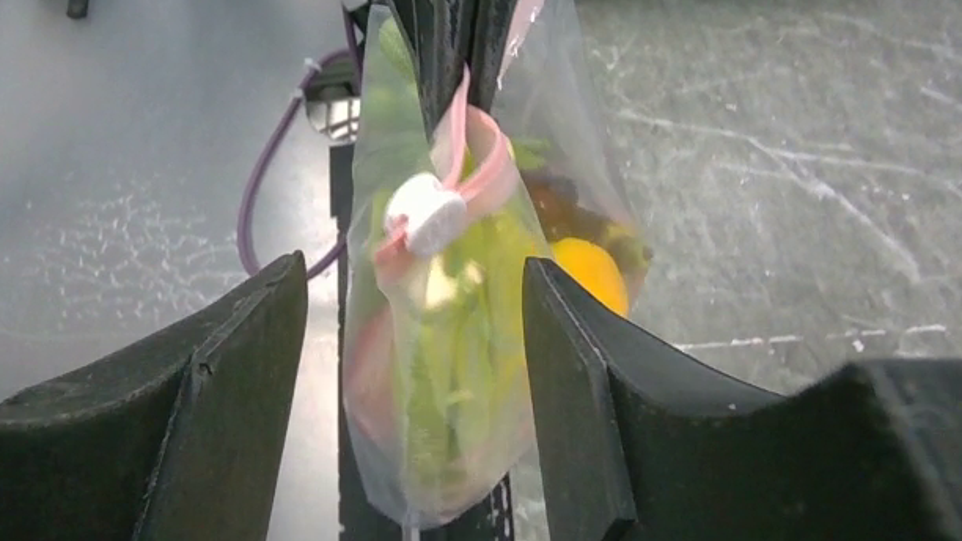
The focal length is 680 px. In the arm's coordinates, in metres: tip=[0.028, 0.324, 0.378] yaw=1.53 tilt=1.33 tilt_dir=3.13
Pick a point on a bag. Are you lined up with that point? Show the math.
Bag: pixel (456, 216)
Spot straight below the gripper: (416, 271)
Offset right in the image ≈ 0.010 m
Offset up in the image ≈ 0.008 m
Image right, in the arm's axes = (cos(yaw), sin(yaw)) = (cos(1.53), sin(1.53)) = (0.041, 0.999)
Image up, in the arm's axes = (-sin(yaw), cos(yaw)) = (-0.999, 0.041)
Move = offset right × image right + offset up × image up = 0.010 × (0.041, 0.999) + 0.008 × (-0.999, 0.041) = (-0.008, 0.010) m
Goal = tip + move = (0.028, 0.324) + (-0.008, 0.010) = (0.020, 0.334) m
Distance to move = √((-0.008)² + 0.010²) = 0.013 m
Lined up (within 0.02 m)? 0.013 < 0.02, so yes
